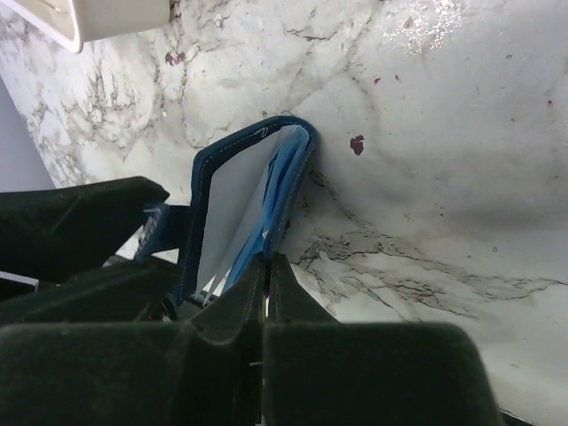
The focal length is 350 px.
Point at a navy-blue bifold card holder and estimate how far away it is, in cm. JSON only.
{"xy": [247, 175], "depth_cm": 16.1}
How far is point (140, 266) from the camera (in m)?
0.119
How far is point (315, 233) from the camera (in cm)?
20.9
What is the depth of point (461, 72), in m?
0.122
